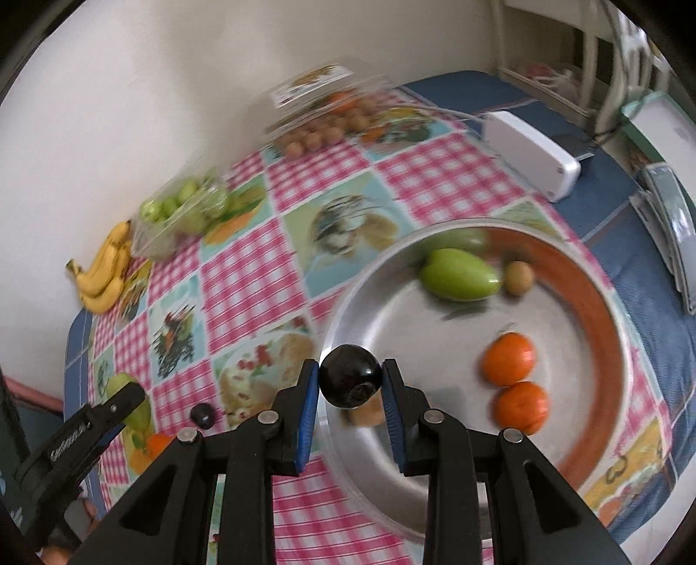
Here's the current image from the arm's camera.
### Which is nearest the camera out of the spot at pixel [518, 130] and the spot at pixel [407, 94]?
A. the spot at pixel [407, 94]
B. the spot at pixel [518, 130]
B

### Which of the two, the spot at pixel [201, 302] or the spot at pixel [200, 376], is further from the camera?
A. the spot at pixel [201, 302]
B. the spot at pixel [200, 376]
A

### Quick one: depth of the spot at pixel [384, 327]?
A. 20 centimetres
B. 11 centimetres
A

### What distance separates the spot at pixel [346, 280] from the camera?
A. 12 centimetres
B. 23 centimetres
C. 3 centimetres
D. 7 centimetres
B

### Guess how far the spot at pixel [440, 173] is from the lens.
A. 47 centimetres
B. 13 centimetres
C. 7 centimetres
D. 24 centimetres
D

